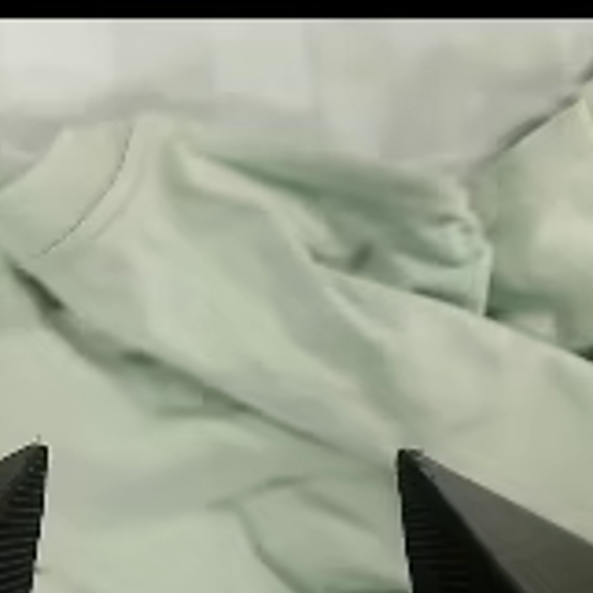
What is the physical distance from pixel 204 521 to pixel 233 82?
0.531 feet

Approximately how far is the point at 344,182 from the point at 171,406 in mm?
108

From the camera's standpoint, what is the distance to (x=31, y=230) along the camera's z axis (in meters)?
0.293

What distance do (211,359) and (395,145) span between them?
0.383 ft

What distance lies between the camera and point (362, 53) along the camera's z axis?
0.354 meters

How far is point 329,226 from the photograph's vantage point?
344mm

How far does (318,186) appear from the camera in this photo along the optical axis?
34.1cm

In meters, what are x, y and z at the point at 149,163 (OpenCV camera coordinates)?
(-0.052, -0.047, 0.312)

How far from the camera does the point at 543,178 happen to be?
14.90 inches

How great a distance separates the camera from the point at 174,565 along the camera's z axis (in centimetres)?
30.6

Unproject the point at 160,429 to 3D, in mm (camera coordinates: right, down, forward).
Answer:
(-47, 46, 304)

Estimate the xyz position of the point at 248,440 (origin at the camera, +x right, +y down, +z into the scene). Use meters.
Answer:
(-0.017, 0.052, 0.315)

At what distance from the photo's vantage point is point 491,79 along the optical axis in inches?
14.74

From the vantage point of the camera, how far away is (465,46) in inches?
14.62

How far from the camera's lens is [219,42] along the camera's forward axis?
33.3cm

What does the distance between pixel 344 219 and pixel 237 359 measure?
74mm

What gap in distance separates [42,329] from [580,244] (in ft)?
0.726

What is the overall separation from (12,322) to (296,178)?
0.118 meters
